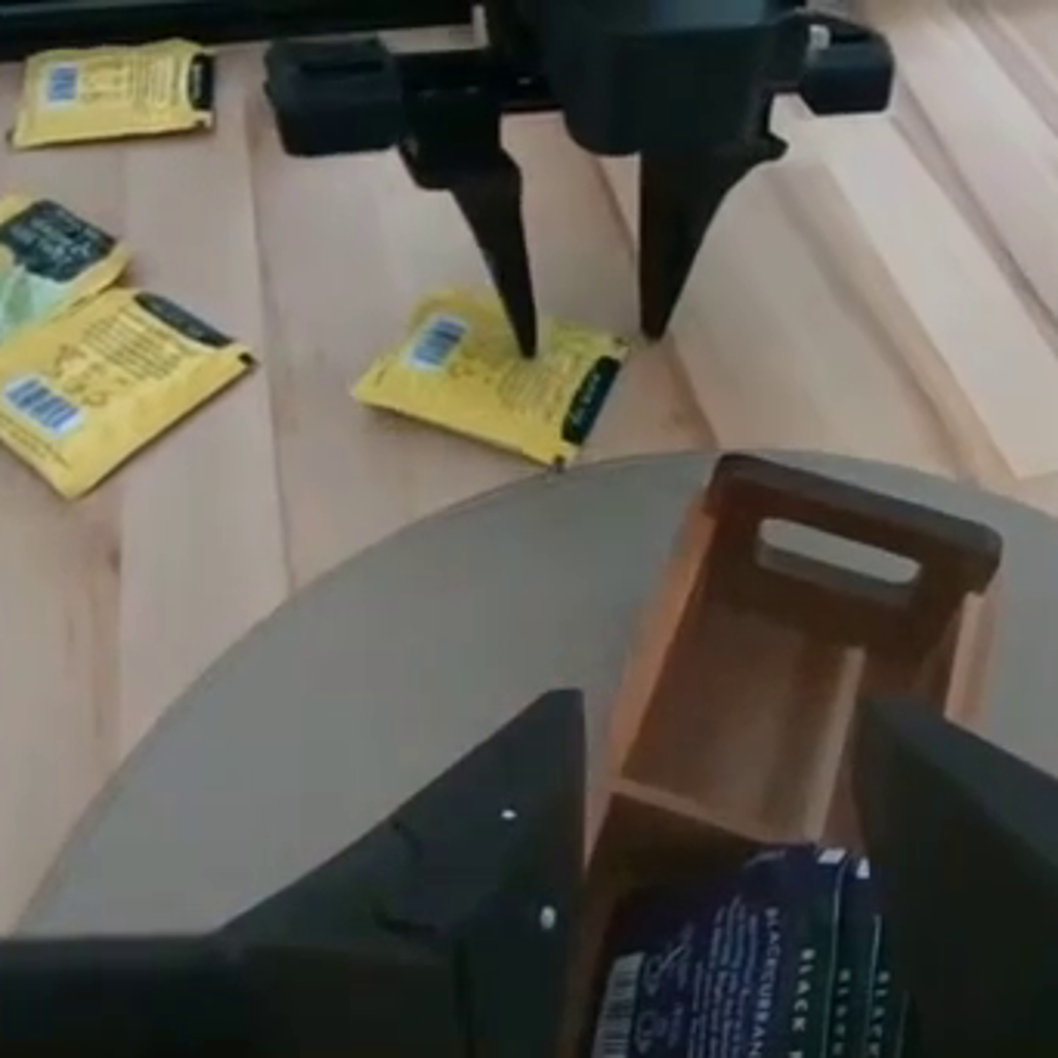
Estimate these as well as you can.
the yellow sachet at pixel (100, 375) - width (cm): 7.2
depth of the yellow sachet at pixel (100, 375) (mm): 320
